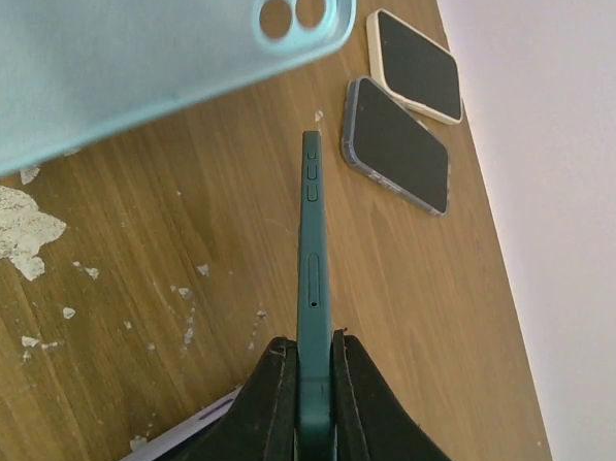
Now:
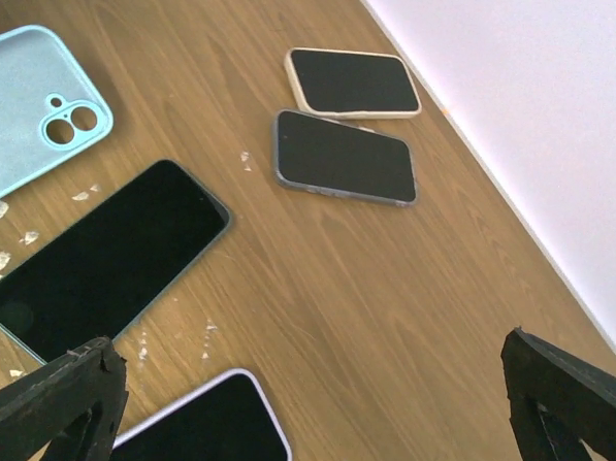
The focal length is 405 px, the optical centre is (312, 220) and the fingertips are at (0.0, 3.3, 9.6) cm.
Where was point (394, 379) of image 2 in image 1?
[401, 390]
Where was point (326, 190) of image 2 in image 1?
[384, 179]
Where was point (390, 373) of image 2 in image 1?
[399, 384]
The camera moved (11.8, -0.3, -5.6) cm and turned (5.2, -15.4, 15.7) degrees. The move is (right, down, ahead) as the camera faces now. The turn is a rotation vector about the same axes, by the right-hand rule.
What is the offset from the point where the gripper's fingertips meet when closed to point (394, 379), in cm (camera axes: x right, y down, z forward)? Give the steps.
Same point in image 1: (401, 390)
Lens distortion: small
With the camera's turn undone = (401, 390) rotated by (-5.2, 15.4, -15.7) degrees = (590, 407)
Parallax in x = 590 - 394 = 196 px
Pixels from centre = 590 - 312 = 278 px
Depth = (focal length * move right - pixels from centre * move ahead) / parallax = (405 * 11.8 - 278 * (-5.6)) / 196 = (4779 - (-1556.8)) / 196 = 6335.8 / 196 = 32.3 cm
Right of the camera = (x - centre x) * depth / focal length = (394 - 312) * 32.3 / 405 = 6.5 cm
Down from the camera = (y - centre y) * depth / focal length = (379 - 220) * 32.3 / 405 = 12.7 cm
From the fingertips = (right, down, depth) - fingertips = (6.5, 12.7, 32.3) - (0.0, 3.3, 9.6) = (6.5, 9.4, 22.7) cm
Between the fingers? no
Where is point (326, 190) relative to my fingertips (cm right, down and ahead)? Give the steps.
Same point in image 1: (384, 179)
Lens distortion: small
With the camera's turn undone = (384, 179) rotated by (-5.2, 15.4, -15.7) degrees = (492, 179)
Parallax in x = 492 - 326 = 166 px
Pixels from centre = 492 - 312 = 180 px
Depth = (focal length * move right - pixels from centre * move ahead) / parallax = (405 * 11.8 - 180 * (-5.6)) / 166 = (4779 - (-1008)) / 166 = 5787 / 166 = 34.9 cm
Right of the camera = (x - centre x) * depth / focal length = (326 - 312) * 34.9 / 405 = 1.2 cm
Down from the camera = (y - centre y) * depth / focal length = (190 - 220) * 34.9 / 405 = -2.6 cm
From the fingertips = (right, down, depth) - fingertips = (1.2, -2.6, 34.9) - (0.0, 3.3, 9.6) = (1.2, -5.9, 25.3) cm
Between the fingers? no
